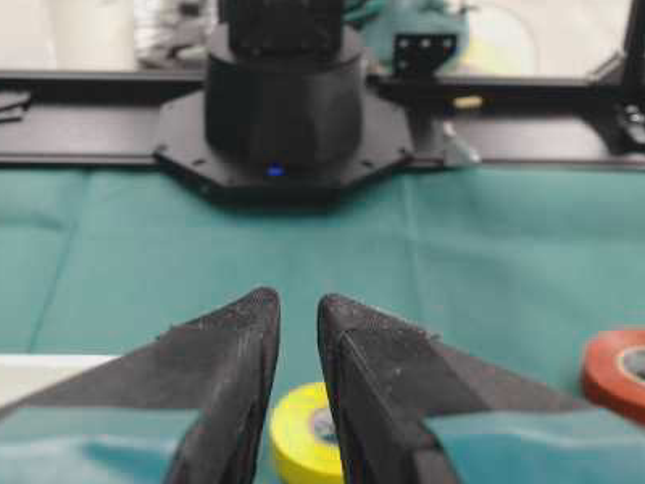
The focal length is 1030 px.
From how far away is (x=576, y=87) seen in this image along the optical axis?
868 millimetres

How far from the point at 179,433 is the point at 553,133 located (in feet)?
2.55

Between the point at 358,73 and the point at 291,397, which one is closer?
the point at 291,397

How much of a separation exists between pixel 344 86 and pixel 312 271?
0.14 meters

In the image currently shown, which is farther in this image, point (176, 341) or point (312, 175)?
point (312, 175)

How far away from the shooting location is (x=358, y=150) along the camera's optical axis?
2.532 feet

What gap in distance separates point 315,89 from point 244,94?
0.163 feet

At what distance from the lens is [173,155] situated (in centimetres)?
76.2

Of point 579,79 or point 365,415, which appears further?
point 579,79

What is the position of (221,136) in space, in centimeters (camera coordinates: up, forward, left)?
(7.7, 75.2, 7.4)

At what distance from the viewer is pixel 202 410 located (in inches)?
4.15

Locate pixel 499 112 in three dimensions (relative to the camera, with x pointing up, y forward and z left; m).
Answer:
(0.109, 0.872, -0.148)

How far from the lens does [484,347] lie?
0.61 m

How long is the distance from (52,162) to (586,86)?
43.9 centimetres

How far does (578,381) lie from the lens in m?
0.59

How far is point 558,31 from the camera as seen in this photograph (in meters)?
2.40

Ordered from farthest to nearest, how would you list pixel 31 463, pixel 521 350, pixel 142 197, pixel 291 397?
pixel 142 197, pixel 521 350, pixel 291 397, pixel 31 463

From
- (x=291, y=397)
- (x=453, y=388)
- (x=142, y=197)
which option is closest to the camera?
(x=453, y=388)

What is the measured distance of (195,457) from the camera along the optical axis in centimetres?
10.2

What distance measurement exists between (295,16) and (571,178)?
0.24 metres

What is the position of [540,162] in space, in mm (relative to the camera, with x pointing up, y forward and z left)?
(61, 796, -167)

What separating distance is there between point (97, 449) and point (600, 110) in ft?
2.72

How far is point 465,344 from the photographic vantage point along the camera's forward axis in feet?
2.02
